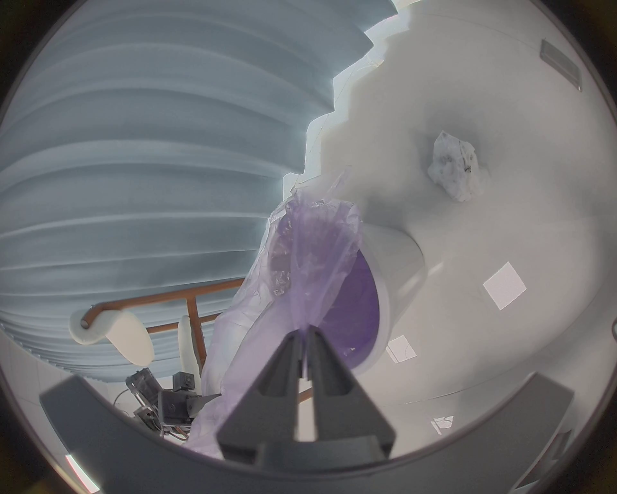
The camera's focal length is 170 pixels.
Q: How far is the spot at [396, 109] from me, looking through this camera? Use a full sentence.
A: As far as I can tell, the spot at [396, 109] is 29.7 cm from the camera.
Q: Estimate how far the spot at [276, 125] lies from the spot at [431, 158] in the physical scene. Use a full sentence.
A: Measured point to point, the spot at [431, 158] and the spot at [276, 125] are 42.9 cm apart.
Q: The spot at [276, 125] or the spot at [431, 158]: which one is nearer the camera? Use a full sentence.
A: Comparing the spot at [276, 125] and the spot at [431, 158], the smaller distance from the camera belongs to the spot at [431, 158].
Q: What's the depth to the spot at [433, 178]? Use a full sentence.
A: In camera coordinates, the spot at [433, 178] has a depth of 25.8 cm.
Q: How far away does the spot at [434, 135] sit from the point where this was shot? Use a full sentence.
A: In this image, the depth of the spot at [434, 135] is roughly 24.6 cm.
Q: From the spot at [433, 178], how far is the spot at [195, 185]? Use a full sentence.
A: The distance separating the spot at [433, 178] and the spot at [195, 185] is roughly 60.8 cm.
